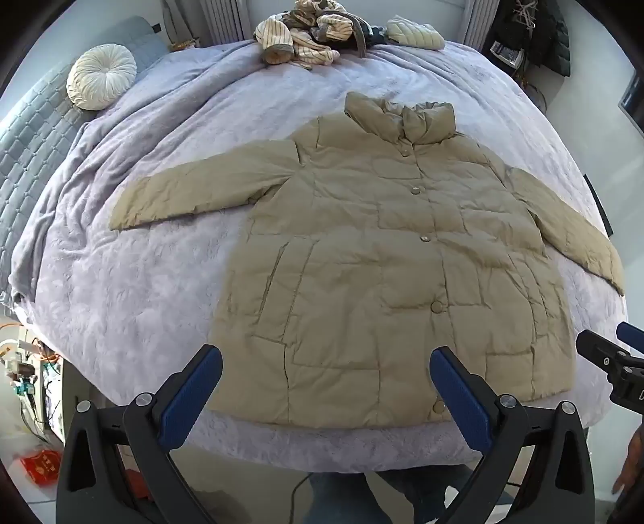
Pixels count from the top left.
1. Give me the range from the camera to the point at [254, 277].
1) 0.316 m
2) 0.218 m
1
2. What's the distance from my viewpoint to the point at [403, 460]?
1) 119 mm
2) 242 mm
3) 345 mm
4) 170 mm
2
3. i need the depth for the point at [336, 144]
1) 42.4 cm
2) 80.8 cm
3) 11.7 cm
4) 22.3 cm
1
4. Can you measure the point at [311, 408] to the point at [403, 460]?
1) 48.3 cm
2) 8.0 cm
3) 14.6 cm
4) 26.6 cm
3
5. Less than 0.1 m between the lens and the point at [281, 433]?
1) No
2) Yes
1
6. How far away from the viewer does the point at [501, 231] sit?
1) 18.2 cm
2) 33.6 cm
2
